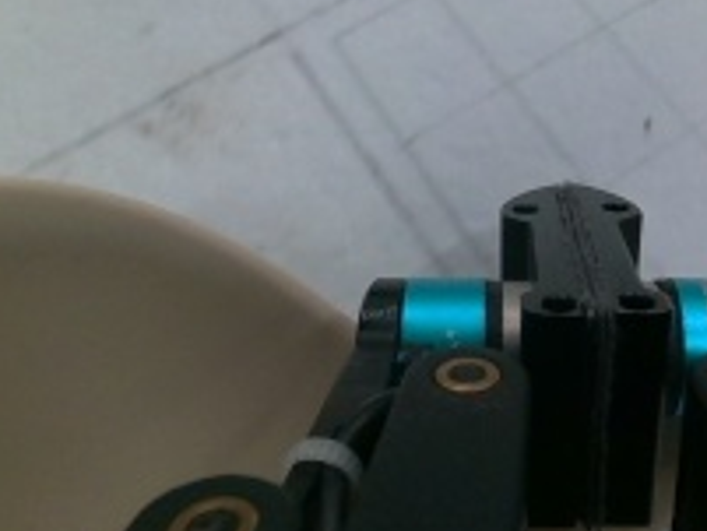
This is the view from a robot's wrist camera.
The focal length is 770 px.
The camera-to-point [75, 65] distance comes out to 0.139 m.
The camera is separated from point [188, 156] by 0.129 m.
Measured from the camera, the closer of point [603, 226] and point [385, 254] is point [603, 226].
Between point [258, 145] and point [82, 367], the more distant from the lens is point [258, 145].
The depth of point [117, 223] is 0.110 m.
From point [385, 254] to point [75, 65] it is 0.065 m.
